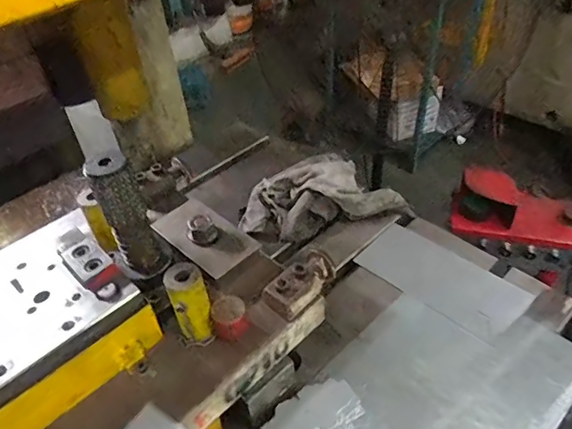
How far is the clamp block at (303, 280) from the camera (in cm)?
58.7
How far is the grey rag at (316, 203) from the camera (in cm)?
88.5
